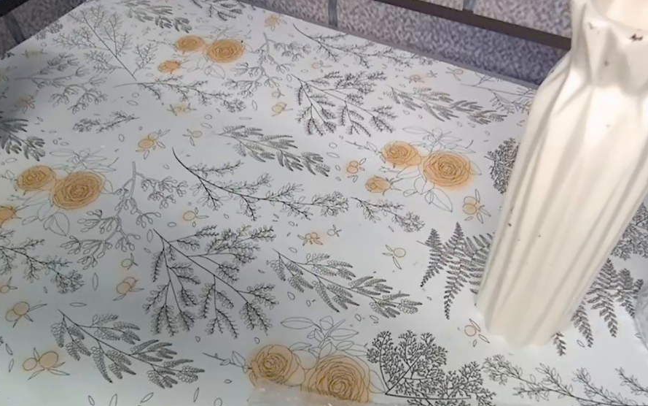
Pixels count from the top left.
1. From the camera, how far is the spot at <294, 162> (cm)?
41.2 cm.
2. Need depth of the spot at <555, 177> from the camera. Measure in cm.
20.9 cm.
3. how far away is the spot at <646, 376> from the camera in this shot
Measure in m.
0.271 m.
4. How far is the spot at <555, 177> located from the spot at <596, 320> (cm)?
14.2 cm.
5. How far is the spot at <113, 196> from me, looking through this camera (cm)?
39.7 cm.
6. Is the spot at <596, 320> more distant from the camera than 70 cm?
No.
